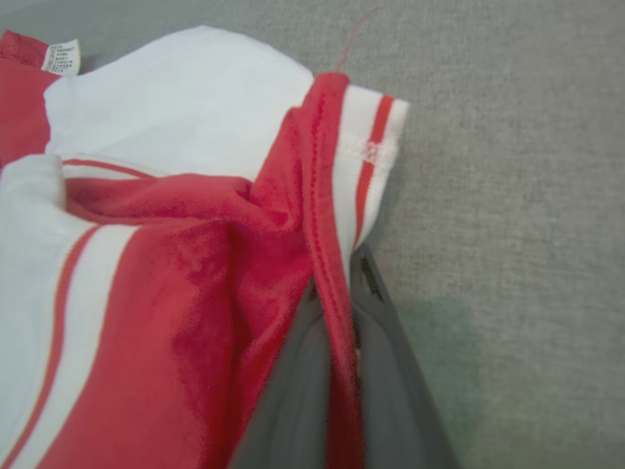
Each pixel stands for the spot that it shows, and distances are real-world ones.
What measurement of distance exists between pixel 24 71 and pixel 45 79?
0.017 meters

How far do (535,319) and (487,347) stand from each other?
0.016 m

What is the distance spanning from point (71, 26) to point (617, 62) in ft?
1.151

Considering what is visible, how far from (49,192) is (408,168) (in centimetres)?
11.9

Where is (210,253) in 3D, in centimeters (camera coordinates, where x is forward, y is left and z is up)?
(9.7, 2.9, -0.5)

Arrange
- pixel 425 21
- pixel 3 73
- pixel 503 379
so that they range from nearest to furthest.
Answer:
pixel 503 379
pixel 425 21
pixel 3 73

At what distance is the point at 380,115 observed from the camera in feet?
0.304

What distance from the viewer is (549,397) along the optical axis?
0.266 ft

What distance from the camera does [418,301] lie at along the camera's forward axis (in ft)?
0.328

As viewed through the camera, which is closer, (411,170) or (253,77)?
(411,170)

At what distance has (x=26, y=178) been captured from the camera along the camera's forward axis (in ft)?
0.369

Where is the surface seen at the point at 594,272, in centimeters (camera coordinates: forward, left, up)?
(8.5, -8.2, -1.1)

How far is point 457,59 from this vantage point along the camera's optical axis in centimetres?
12.4

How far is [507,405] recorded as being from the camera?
8.4 cm

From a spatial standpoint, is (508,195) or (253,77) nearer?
(508,195)

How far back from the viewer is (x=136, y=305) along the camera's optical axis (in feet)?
0.297

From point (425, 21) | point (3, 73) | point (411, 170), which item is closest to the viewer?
point (411, 170)

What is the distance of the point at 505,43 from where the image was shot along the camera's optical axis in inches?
4.72

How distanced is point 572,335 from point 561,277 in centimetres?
1.7

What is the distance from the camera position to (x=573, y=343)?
8.2 centimetres

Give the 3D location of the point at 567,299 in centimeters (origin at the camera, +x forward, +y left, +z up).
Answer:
(8.6, -7.4, -1.9)

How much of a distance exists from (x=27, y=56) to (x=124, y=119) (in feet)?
0.384

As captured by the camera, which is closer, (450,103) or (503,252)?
(503,252)
